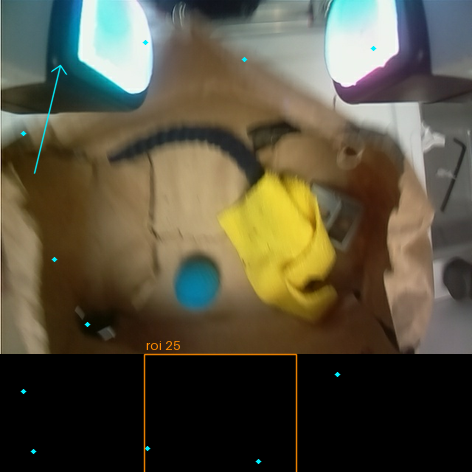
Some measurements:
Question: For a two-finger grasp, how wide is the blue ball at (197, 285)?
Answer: 43mm

